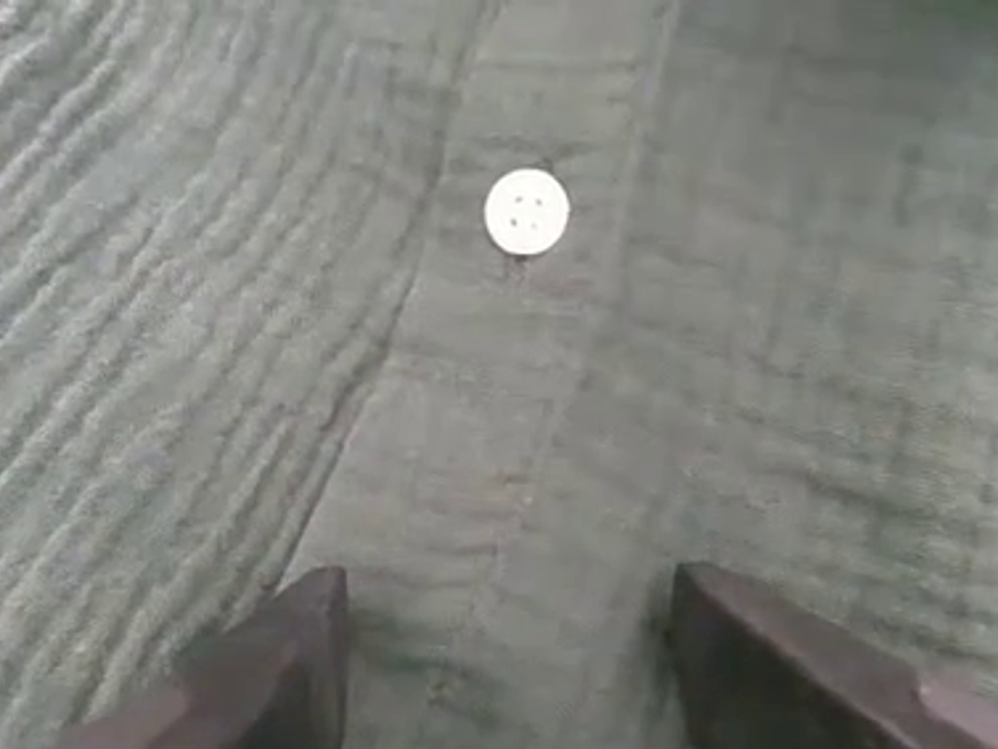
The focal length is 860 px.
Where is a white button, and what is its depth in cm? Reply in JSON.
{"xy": [525, 207], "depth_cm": 11.6}
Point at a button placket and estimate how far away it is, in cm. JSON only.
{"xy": [506, 610], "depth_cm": 10.3}
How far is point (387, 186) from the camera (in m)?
0.122
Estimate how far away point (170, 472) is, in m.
0.110
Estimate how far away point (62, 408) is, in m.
0.109
